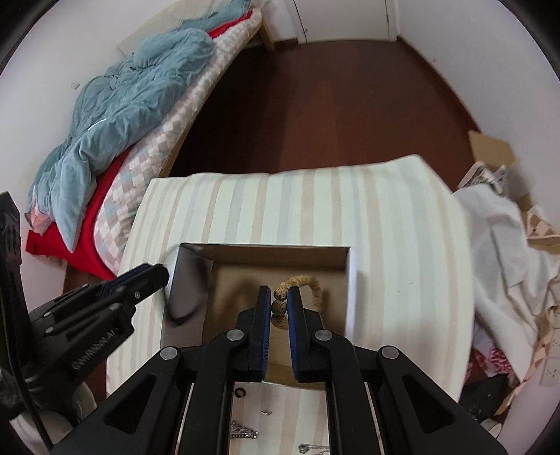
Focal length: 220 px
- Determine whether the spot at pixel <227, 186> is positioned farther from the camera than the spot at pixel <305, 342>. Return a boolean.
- true
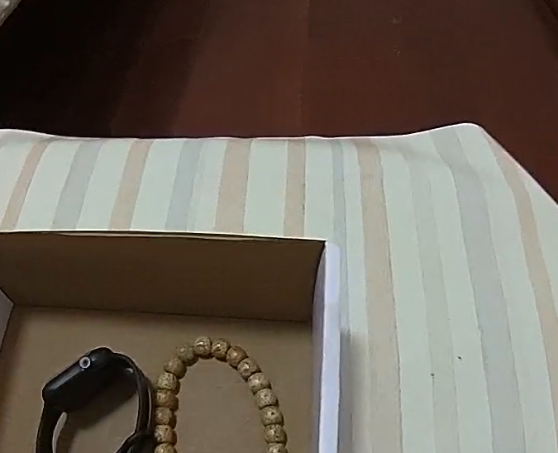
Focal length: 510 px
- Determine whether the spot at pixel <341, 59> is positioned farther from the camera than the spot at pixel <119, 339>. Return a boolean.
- true
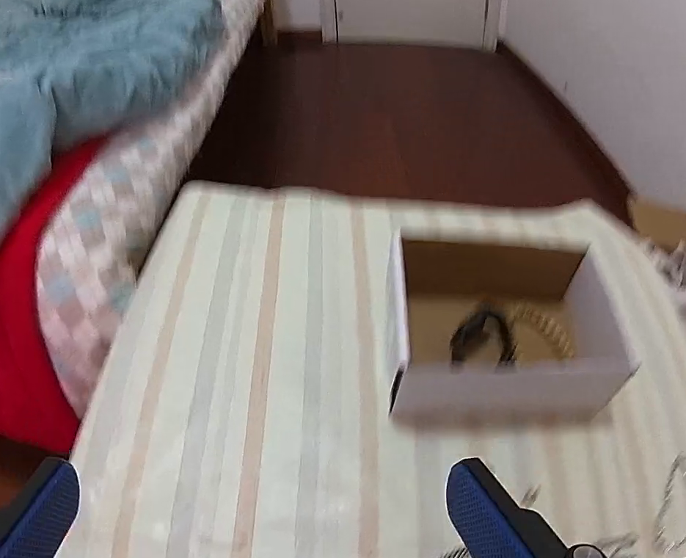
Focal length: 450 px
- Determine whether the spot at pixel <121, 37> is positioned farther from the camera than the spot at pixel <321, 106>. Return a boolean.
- false
